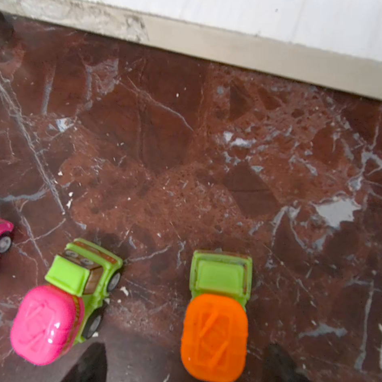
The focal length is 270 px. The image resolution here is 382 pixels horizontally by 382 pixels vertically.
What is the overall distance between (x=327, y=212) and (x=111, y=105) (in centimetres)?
14.5

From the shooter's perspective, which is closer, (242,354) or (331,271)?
(242,354)

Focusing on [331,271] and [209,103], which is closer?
[331,271]

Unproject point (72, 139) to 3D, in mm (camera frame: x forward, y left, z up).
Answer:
(176, 77, 31)

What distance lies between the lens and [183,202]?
0.157 m

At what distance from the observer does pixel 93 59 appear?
7.59 inches

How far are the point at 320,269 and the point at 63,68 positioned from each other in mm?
204

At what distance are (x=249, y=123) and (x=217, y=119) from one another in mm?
19

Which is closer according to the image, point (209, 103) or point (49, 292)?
point (49, 292)

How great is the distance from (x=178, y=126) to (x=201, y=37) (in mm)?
63

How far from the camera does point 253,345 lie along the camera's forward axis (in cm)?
13.3

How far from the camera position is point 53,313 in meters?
0.113

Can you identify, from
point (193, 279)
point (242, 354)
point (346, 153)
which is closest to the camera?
point (242, 354)

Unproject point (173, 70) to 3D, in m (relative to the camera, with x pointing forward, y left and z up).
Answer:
(0.183, 0.012, 0.075)

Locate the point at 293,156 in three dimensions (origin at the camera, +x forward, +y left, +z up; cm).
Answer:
(15.9, -5.8, 1.8)

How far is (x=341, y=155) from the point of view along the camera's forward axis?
0.513 feet

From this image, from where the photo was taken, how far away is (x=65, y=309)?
0.115m

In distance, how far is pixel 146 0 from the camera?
0.378ft

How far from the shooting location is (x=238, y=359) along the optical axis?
10.1cm

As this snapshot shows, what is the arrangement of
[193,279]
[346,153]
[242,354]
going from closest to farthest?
[242,354] < [193,279] < [346,153]

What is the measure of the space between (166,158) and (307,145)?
82 millimetres

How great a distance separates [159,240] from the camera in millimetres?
152

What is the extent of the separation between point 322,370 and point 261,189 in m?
0.087
